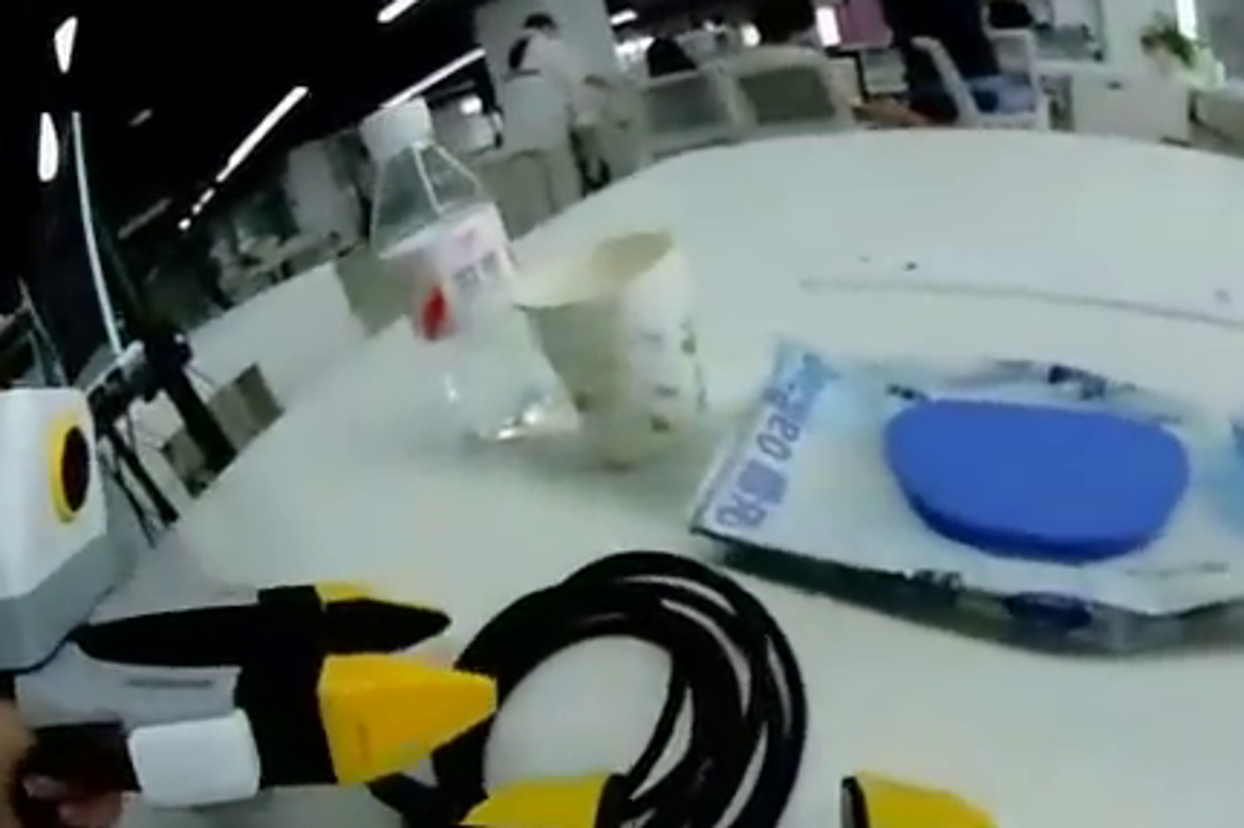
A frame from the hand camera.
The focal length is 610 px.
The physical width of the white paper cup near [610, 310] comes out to 0.05 m.
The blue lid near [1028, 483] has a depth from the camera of 0.17 m.
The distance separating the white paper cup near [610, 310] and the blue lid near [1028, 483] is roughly 0.15 m.
